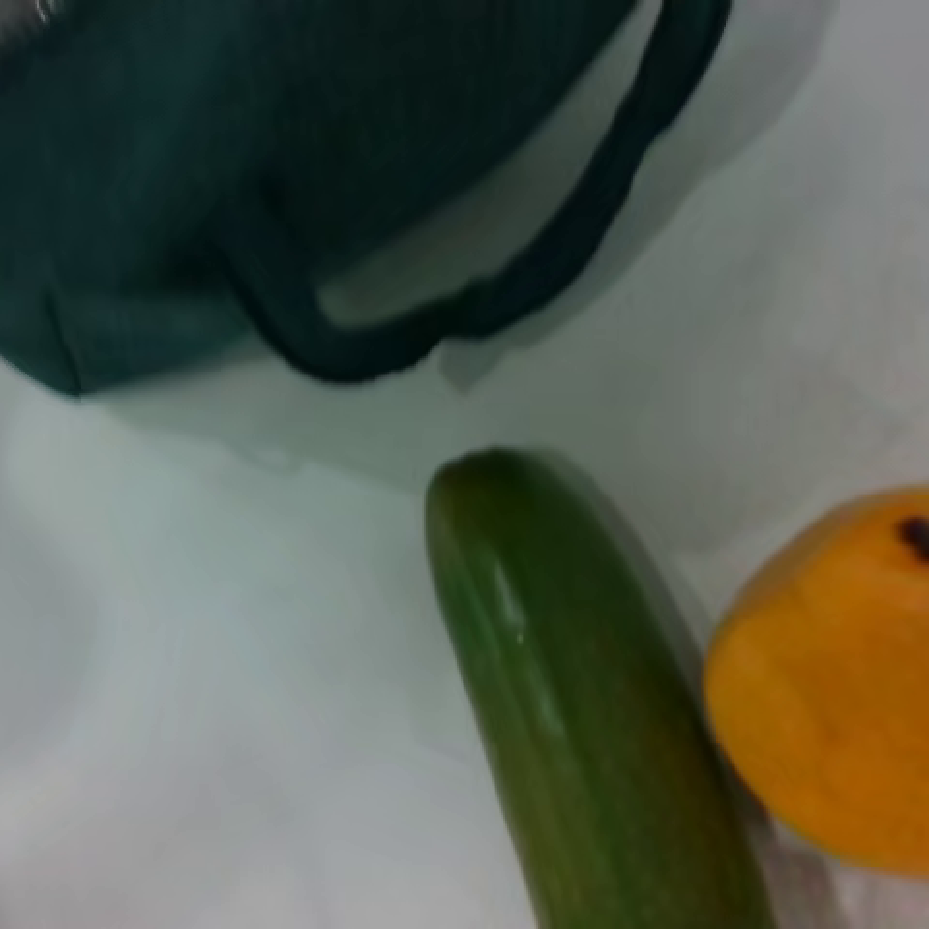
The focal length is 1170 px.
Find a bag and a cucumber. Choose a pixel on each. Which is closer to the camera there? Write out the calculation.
Bag: at (115, 184), depth ≈ 21.4 cm
Cucumber: at (626, 827), depth ≈ 24.2 cm
Comparison: 21.4 < 24.2
Closer: bag
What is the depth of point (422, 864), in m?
0.300
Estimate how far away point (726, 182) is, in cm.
31.2
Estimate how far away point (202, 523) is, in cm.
35.3
